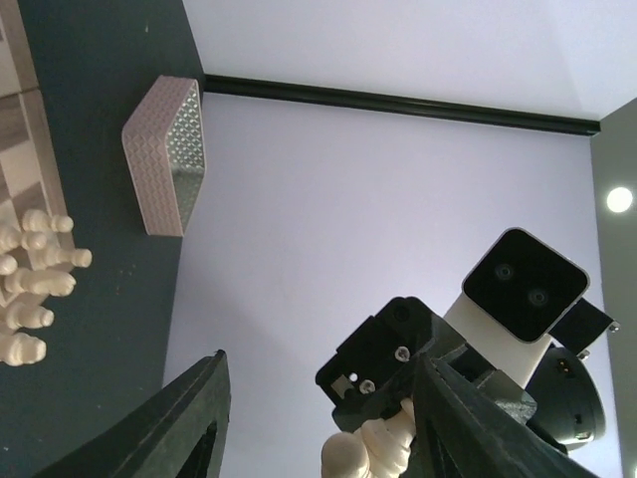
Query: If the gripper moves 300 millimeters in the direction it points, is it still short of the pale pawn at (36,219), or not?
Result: no
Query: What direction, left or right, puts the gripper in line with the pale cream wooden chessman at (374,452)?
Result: right
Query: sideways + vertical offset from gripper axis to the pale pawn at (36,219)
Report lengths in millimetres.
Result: left: 194 / down: 28
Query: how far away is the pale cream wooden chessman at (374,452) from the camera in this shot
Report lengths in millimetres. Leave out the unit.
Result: 106
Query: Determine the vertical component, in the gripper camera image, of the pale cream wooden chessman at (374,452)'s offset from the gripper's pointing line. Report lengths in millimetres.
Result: down: 27
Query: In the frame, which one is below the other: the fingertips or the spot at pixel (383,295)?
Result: the fingertips
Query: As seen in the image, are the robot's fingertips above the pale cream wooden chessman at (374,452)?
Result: yes
